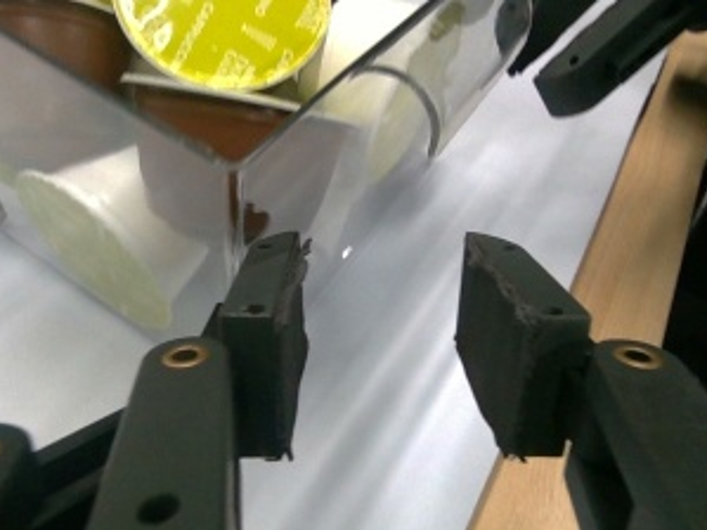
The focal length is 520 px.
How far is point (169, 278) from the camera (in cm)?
12.8
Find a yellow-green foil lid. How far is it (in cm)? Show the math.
Position in the image: (230, 43)
Opposite edges: (133, 44), (320, 44)
Size in pixels = 320 - 133 = 187 px
Physical size: about 4.5 cm
Depth = focal length * physical size / size in pixels = 520 * 4.5 / 187 = 12.5 cm
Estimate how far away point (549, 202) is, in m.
0.23
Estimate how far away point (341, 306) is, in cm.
18.1
